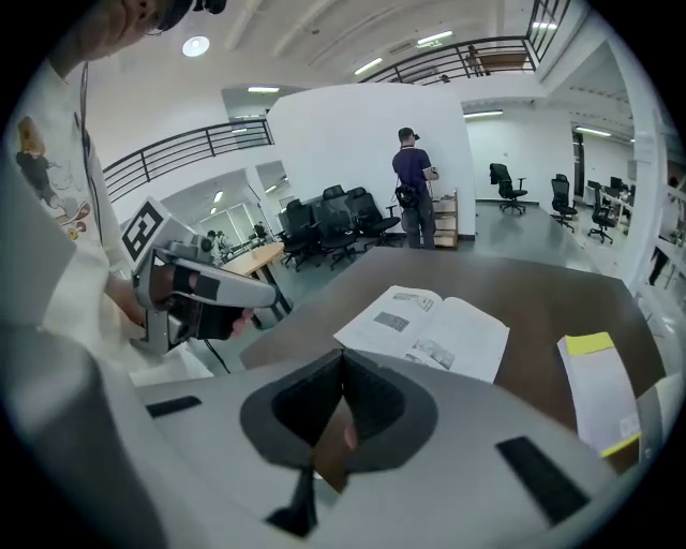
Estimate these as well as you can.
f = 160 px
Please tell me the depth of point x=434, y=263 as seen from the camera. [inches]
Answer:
I'd estimate 23.0 inches.
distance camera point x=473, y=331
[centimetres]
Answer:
It's roughly 28.5 centimetres from the lens.
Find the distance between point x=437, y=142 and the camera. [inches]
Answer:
64.5 inches, roughly.
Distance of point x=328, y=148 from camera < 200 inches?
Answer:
Yep.
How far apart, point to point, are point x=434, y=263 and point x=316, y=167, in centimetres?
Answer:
approx 325.8 centimetres
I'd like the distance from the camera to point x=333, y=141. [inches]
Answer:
Maybe 96.1 inches.
